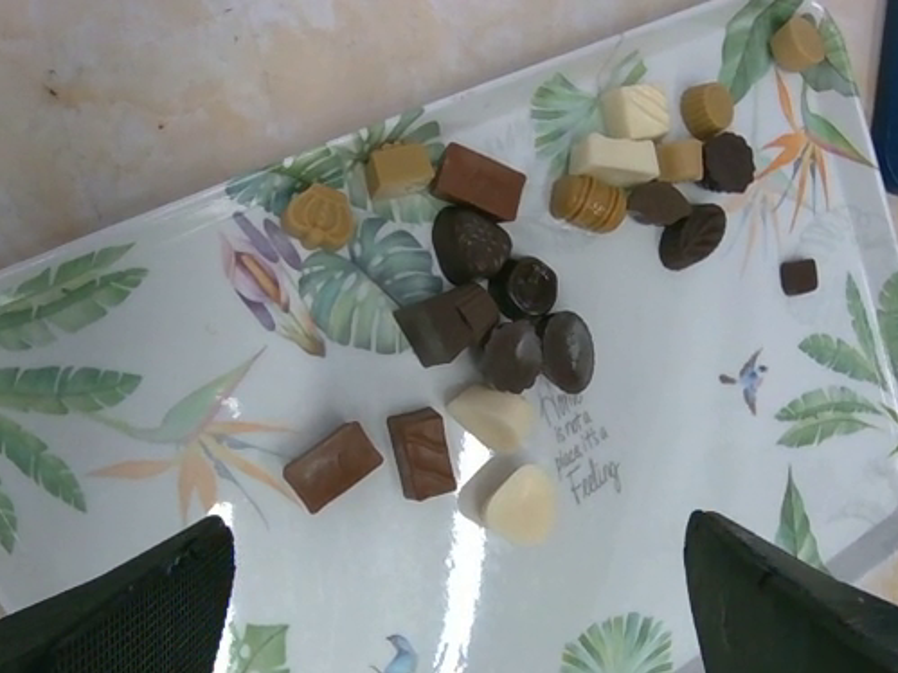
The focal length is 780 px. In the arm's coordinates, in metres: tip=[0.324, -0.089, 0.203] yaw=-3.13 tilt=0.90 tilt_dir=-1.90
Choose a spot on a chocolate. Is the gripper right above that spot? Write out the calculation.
Chocolate: pixel (321, 475)
Spot straight below the gripper: (298, 467)
Gap right in the image ≈ 0.008 m
Gap up in the image ≈ -0.003 m
Image right, in the arm's axes = (cos(yaw), sin(yaw)) = (cos(-3.13), sin(-3.13)) = (-1.000, -0.012)
Image up, in the arm's axes = (-sin(yaw), cos(yaw)) = (0.012, -1.000)
Move = gap right · image right + gap up · image up = 0.008 · (-1.000, -0.012) + (-0.003) · (0.012, -1.000) = (-0.008, 0.003) m
Goal = tip + move = (0.324, -0.089) + (-0.008, 0.003) = (0.316, -0.086) m
Length of the move = √((-0.008)² + 0.003²) = 0.009 m
Lined up (within 0.02 m)? 0.009 < 0.02, so yes
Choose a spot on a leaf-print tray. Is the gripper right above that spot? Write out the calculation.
Leaf-print tray: pixel (119, 378)
Spot straight below the gripper: (298, 467)
Gap right in the image ≈ -0.064 m
Gap up in the image ≈ 0.034 m
Image right, in the arm's axes = (cos(yaw), sin(yaw)) = (cos(-3.13), sin(-3.13)) = (-1.000, -0.012)
Image up, in the arm's axes = (-sin(yaw), cos(yaw)) = (0.012, -1.000)
Move = gap right · image right + gap up · image up = -0.064 · (-1.000, -0.012) + 0.034 · (0.012, -1.000) = (0.064, -0.033) m
Goal = tip + move = (0.324, -0.089) + (0.064, -0.033) = (0.388, -0.122) m
Length of the move = √(0.064² + (-0.033)²) = 0.072 m
Lined up (within 0.02 m)? 0.072 ≥ 0.02, so no
